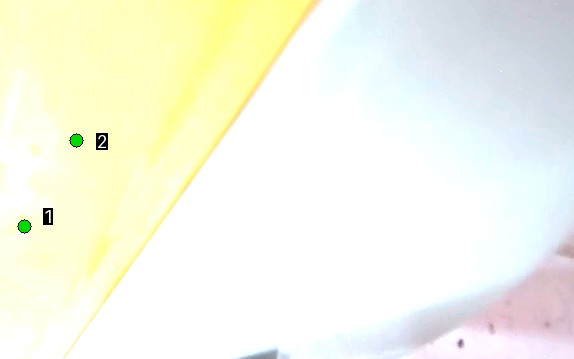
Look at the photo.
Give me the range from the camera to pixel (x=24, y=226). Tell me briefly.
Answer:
About 4.3 cm from the camera.
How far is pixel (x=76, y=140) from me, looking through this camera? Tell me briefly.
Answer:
The camera is 3.9 cm from pixel (x=76, y=140).
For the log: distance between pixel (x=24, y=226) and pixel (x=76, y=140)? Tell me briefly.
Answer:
About 1.7 cm, straight-line.
